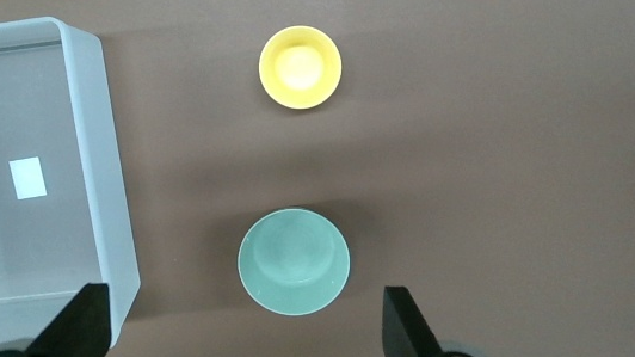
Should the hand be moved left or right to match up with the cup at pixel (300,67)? right
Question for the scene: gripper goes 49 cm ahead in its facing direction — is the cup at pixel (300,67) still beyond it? no
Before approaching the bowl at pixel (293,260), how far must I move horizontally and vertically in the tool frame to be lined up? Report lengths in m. right: 0.027 m, then down: 0.139 m
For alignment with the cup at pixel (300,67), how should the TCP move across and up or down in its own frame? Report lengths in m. right: 0.033 m, then up: 0.088 m
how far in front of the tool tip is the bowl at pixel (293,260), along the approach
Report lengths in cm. about 37.1 cm
